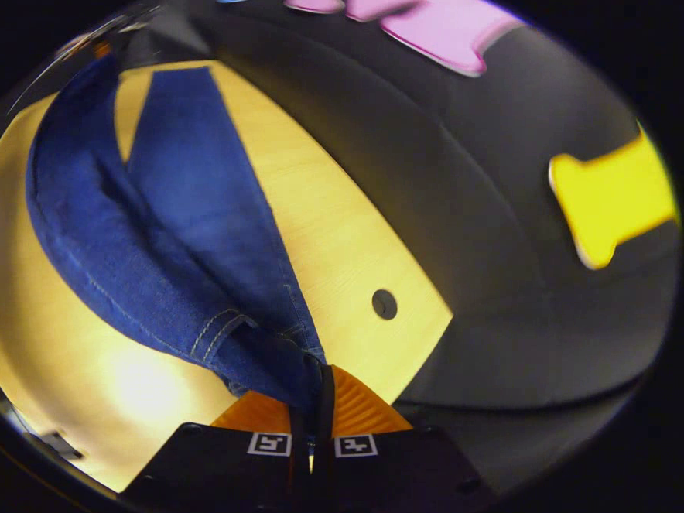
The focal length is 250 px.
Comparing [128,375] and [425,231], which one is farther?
[425,231]

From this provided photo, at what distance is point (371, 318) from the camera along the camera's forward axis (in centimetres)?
34.1

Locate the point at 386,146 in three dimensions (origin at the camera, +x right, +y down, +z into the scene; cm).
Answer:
(6.6, -16.9, 30.5)

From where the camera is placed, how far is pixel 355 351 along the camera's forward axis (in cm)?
30.3

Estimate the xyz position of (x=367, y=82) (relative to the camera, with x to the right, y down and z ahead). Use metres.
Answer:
(0.042, -0.242, 0.234)

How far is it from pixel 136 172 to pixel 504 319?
571 mm

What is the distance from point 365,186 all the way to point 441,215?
0.500 feet

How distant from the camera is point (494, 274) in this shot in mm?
300

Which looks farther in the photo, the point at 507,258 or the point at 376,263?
the point at 376,263

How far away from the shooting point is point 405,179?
325 millimetres

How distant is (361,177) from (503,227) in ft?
0.811

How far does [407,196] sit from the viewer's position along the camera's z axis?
1.148ft

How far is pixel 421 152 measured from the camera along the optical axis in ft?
0.880

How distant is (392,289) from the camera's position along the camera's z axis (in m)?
0.386

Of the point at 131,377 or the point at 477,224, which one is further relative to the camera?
the point at 477,224

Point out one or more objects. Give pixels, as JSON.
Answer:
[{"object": "jeans", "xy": [124, 274]}]

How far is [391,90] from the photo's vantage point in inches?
8.86

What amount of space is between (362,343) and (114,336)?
11.68 inches
